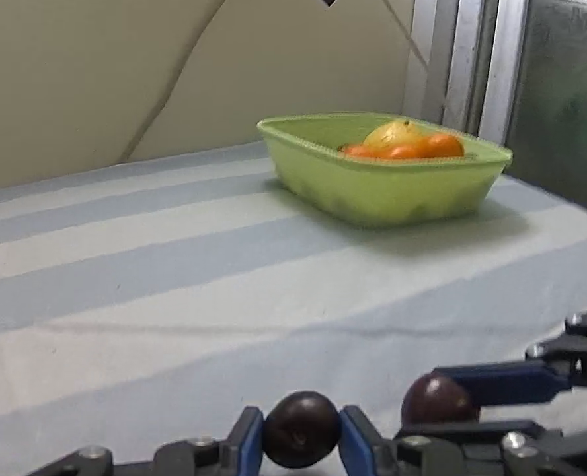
Looking through the camera, the spot at pixel (x=177, y=450) is about ninety-seven millimetres away.
From the viewpoint of this photo, the spot at pixel (x=433, y=359) is two hundred fifteen millimetres away.
The spot at pixel (x=240, y=22) lies at roughly five hundred thirty-nine millimetres from the camera.
